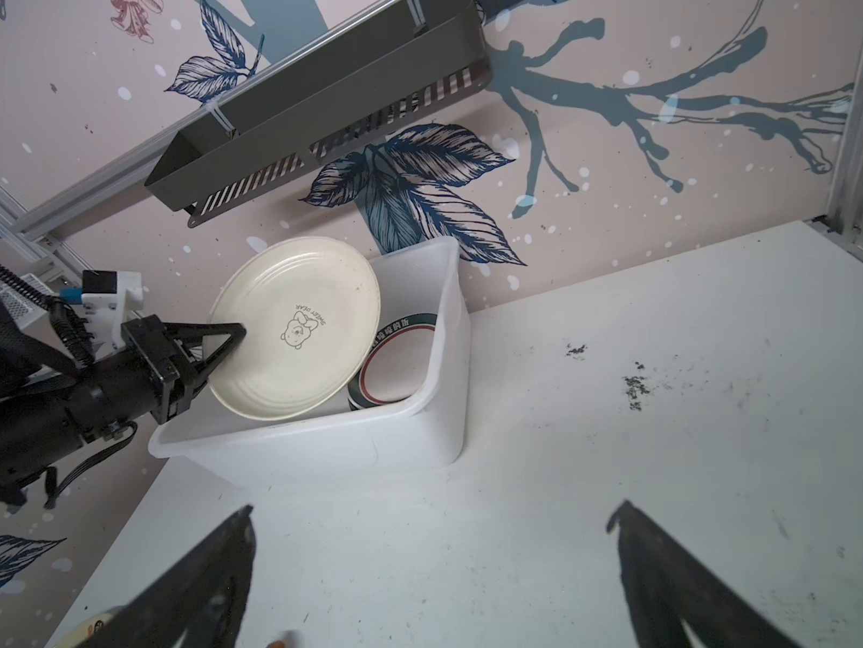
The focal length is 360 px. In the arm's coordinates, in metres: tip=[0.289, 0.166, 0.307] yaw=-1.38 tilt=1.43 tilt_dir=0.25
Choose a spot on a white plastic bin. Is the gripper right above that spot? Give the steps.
White plastic bin: at (408, 435)
Going straight down, the gripper lands: below the image
Gap right in the image ≈ -0.114 m
Gap up in the image ≈ 0.200 m
Image right, in the arm's axes = (cos(yaw), sin(yaw)) = (cos(-1.38), sin(-1.38)) = (0.190, -0.982)
Image up, in the arm's axes = (-sin(yaw), cos(yaw)) = (0.982, 0.190)
Move = gap right · image right + gap up · image up = -0.114 · (0.190, -0.982) + 0.200 · (0.982, 0.190) = (0.175, 0.150) m
Goal = tip + move = (0.289, 0.166) + (0.175, 0.150) = (0.464, 0.316) m
Distance to move = √(0.175² + 0.150²) = 0.230 m
Lined up (within 0.02 m)? 0.230 ≥ 0.02, so no
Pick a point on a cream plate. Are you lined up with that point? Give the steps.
Cream plate: at (304, 298)
Going straight down, the gripper lands: below the image
Gap right in the image ≈ -0.195 m
Gap up in the image ≈ 0.318 m
Image right, in the arm's axes = (cos(yaw), sin(yaw)) = (cos(-1.38), sin(-1.38)) = (0.190, -0.982)
Image up, in the arm's axes = (-sin(yaw), cos(yaw)) = (0.982, 0.190)
Move = gap right · image right + gap up · image up = -0.195 · (0.190, -0.982) + 0.318 · (0.982, 0.190) = (0.275, 0.252) m
Goal = tip + move = (0.289, 0.166) + (0.275, 0.252) = (0.564, 0.418) m
Distance to move = √(0.275² + 0.252²) = 0.373 m
Lined up (within 0.02 m)? 0.373 ≥ 0.02, so no
